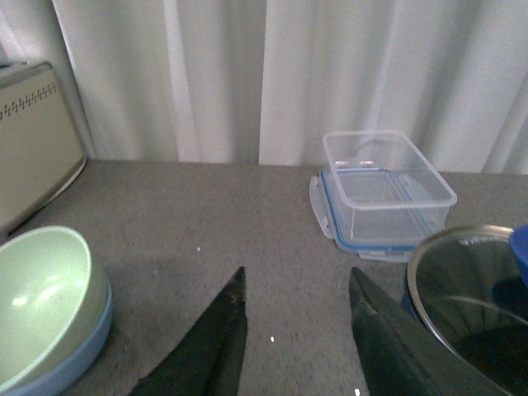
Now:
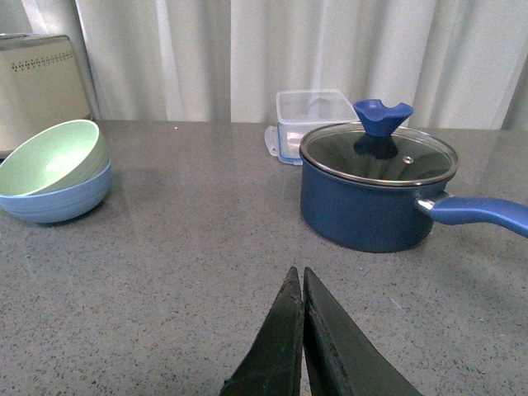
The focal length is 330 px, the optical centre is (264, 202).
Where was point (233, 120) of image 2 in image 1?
[261, 162]
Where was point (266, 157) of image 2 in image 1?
[316, 235]
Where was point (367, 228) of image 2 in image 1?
out of view
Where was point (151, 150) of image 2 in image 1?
[163, 219]
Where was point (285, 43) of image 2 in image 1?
[332, 70]
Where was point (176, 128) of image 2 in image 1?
[191, 176]
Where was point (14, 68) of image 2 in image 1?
out of view
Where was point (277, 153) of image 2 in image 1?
[333, 234]
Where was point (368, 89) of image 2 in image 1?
[434, 127]
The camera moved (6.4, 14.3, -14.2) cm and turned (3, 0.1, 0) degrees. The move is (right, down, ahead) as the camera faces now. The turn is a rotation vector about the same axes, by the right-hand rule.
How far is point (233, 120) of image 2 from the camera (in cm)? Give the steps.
Match in image 1: (261, 162)
Lens distortion: small
With the camera's turn undone = (261, 162) rotated by (-3, -0.1, 0) degrees = (260, 179)
Disparity in y = 179 - 120 = 59 px
Pixels from centre = 179 - 202 = -23 px
Depth = (focal length * move down - pixels from centre * move ahead) / disparity = (330 * 14.3 - (-23) * (-14.2)) / 59 = (4719 - 326.6) / 59 = 4392.4 / 59 = 74.4 cm
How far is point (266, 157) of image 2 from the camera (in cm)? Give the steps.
Match in image 1: (316, 235)
Lens distortion: small
With the camera's turn undone = (316, 235) rotated by (-3, -0.1, 0) degrees = (316, 253)
Disparity in y = 253 - 157 = 96 px
Pixels from centre = 253 - 202 = 51 px
Depth = (focal length * move down - pixels from centre * move ahead) / disparity = (330 * 14.3 - 51 * (-14.2)) / 96 = (4719 - (-724.2)) / 96 = 5443.2 / 96 = 56.7 cm
